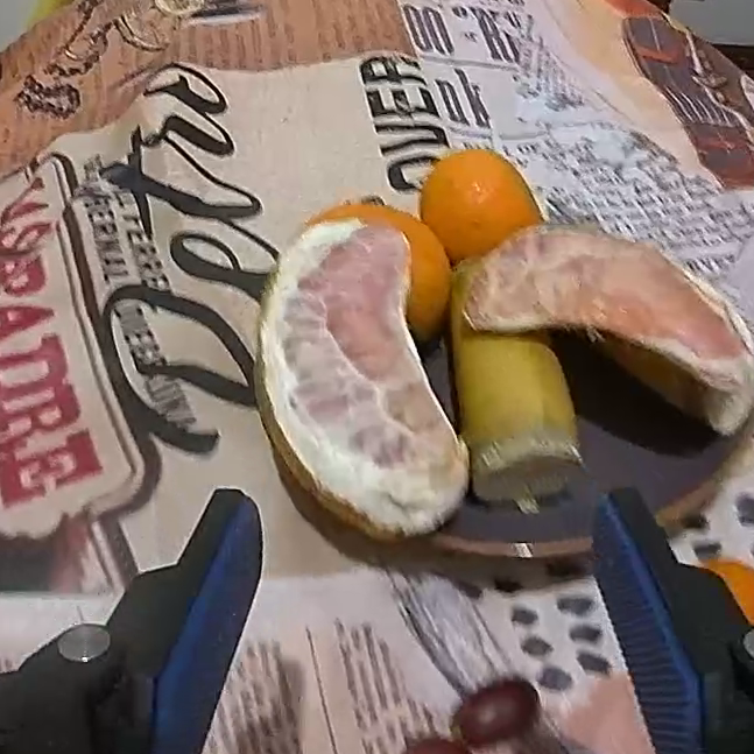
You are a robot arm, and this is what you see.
> For a narrow frame that holds only half the photo, left or right, which half should go in so the cut yellow stalk at pixel [509, 378] is excluded?
left
> If this photo were mirrored top-to-bottom, would the pomelo segment at pixel [354, 420] appear on the right or left of the larger orange at pixel [477, 199]?
left
> In a mirrored copy of the camera image, which side of the larger orange at pixel [477, 199] would the pomelo segment at pixel [354, 420] appear on: right or left?
right
> If you crop this photo a little at a time from the top edge, which of the pomelo segment at pixel [354, 420] or the larger orange at pixel [477, 199] gets cut off first?
the larger orange
